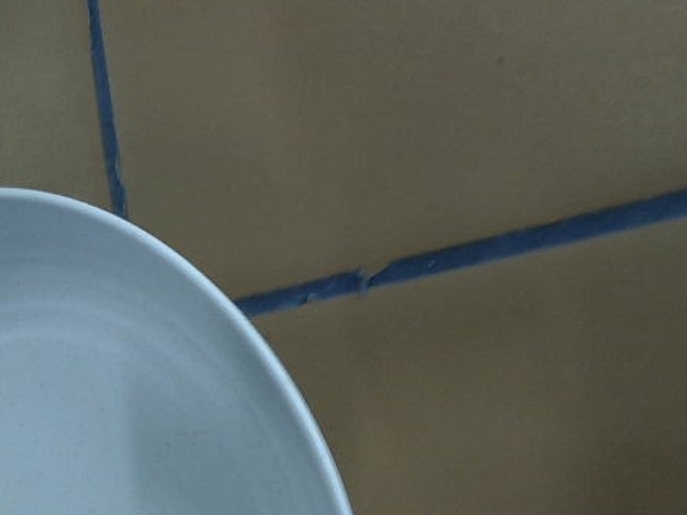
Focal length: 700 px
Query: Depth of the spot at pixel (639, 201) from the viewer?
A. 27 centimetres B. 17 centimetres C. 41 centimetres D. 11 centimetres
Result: A
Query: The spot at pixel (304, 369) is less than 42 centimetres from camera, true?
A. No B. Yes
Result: B
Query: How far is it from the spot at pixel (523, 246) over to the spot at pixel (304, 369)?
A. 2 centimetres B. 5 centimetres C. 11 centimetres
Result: C
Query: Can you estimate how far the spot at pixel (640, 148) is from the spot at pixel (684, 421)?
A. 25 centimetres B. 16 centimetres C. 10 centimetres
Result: C
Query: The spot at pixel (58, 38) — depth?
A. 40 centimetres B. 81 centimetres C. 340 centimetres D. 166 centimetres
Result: A
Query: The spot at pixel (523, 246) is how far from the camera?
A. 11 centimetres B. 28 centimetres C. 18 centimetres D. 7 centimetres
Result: B
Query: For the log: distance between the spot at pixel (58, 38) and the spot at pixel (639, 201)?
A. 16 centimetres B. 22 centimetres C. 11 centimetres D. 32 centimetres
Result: D
